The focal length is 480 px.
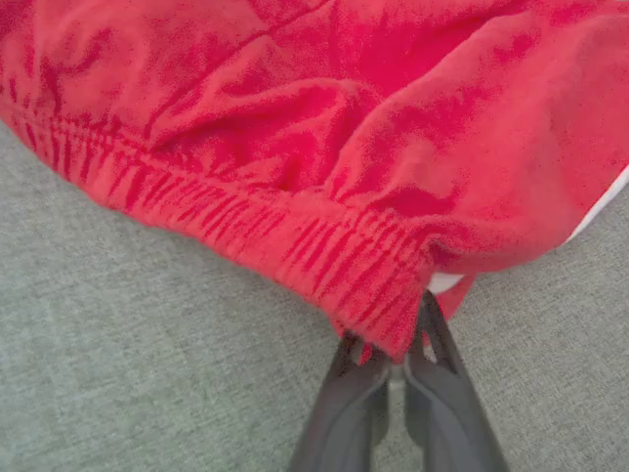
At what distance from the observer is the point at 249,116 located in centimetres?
15.0

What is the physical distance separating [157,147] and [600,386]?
0.489 ft

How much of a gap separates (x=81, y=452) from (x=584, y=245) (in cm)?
16.1

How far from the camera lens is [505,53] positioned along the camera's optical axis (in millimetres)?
200

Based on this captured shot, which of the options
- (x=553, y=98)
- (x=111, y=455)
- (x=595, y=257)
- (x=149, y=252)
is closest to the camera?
(x=111, y=455)

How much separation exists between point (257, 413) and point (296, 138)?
78 millimetres

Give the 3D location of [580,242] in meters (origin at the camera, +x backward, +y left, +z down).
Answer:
(-0.163, -0.097, 0.003)

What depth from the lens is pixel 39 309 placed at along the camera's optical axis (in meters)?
0.128

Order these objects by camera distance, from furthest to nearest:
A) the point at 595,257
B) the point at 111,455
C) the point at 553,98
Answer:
the point at 553,98 > the point at 595,257 > the point at 111,455

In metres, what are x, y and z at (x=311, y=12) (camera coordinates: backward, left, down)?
(-0.187, 0.001, -0.085)

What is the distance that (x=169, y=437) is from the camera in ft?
0.386

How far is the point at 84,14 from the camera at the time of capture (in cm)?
14.7

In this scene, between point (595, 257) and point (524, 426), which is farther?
point (595, 257)

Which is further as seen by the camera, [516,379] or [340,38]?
[340,38]

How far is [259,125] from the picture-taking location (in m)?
0.152

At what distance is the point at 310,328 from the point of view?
0.134 metres

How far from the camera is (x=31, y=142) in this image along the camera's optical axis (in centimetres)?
15.0

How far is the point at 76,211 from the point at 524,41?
190 millimetres

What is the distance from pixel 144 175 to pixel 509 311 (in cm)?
11.4

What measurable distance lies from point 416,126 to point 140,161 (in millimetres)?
85

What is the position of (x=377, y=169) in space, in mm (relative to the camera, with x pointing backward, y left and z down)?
(-144, -19, -20)

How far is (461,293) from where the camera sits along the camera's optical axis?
143 mm

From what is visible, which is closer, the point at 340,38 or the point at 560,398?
the point at 560,398
